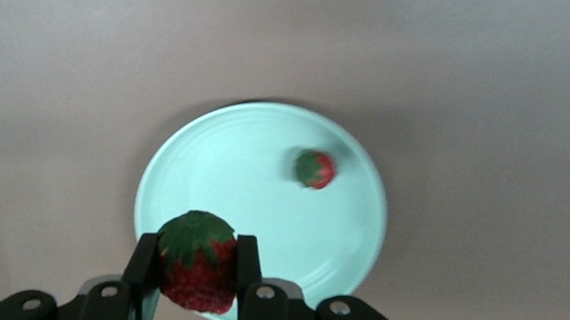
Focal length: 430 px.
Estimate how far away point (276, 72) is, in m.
0.340
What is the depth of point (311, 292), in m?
0.370
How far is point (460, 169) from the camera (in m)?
0.355
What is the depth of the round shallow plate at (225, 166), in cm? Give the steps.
Actual size ≈ 19.1 cm
Edges: (161, 148), (381, 237)
Apparent size = √((381 - 161)² + (237 - 148)²) = 237 px
Depth = focal length × actual size / apparent size = 430 × 19.1 / 237 = 34.7 cm
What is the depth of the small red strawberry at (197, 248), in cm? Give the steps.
Actual size ≈ 3.2 cm
Edges: (197, 210), (197, 310)
Apparent size = 310 - 210 = 100 px
Depth = focal length × actual size / apparent size = 430 × 3.2 / 100 = 13.8 cm
